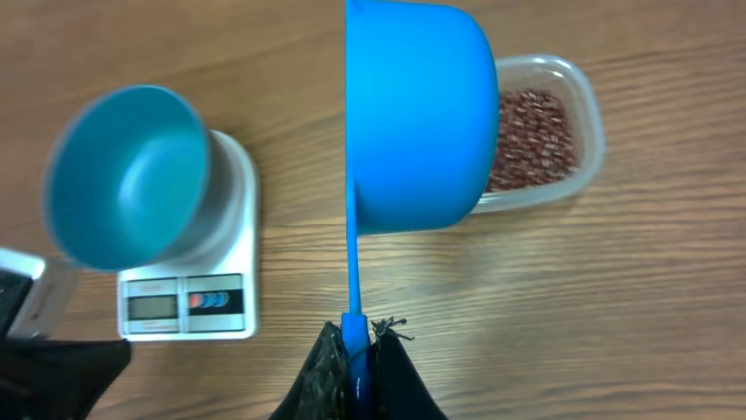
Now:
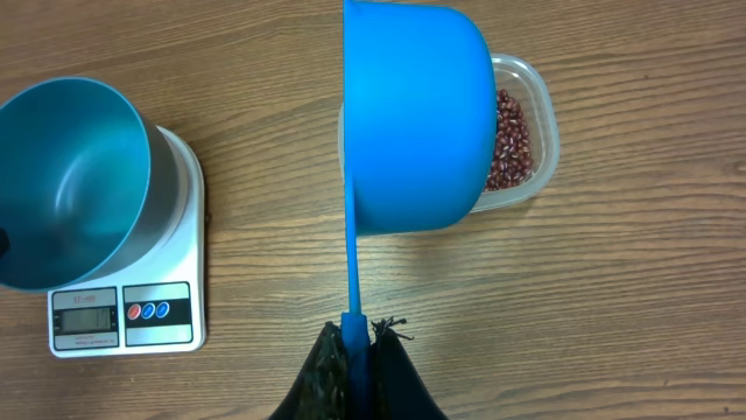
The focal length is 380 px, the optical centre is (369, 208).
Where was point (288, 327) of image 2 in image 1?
[334, 319]
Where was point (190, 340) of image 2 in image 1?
[244, 328]
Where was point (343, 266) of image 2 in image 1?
[385, 262]
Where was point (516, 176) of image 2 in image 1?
[558, 173]
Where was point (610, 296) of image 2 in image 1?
[660, 296]
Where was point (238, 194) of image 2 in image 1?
[288, 193]
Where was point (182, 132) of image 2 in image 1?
[239, 136]
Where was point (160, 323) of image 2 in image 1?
[217, 312]
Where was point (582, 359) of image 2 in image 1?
[630, 360]
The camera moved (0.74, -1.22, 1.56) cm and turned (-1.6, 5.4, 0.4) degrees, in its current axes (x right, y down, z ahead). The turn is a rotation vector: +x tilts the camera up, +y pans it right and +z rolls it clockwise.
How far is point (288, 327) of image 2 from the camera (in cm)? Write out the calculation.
Match in image 1: (334, 319)
Lens distortion: small
Without the rotation = (334, 319) rotated by (1.6, -5.4, -0.4) degrees = (299, 309)
Disparity in y = 309 − 327 = -18 px
Pixels from centre = 309 − 208 = 101 px
Depth = (focal length × move down − pixels from centre × move ahead) ÷ disparity = (380 × (-1.22) − 101 × 1.56) ÷ (-18) = (-463.6 − 157.56) ÷ (-18) = -621.16 ÷ (-18) = 34.5 cm
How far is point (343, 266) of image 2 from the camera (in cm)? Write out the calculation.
Match in image 1: (385, 262)
Lens distortion: small
Without the rotation = (385, 262) rotated by (1.6, -5.4, -0.4) degrees = (350, 251)
Disparity in y = 251 − 266 = -15 px
Pixels from centre = 251 − 208 = 43 px
Depth = (focal length × move down − pixels from centre × move ahead) ÷ disparity = (380 × (-1.22) − 43 × 1.56) ÷ (-15) = (-463.6 − 67.08) ÷ (-15) = -530.68 ÷ (-15) = 35.4 cm
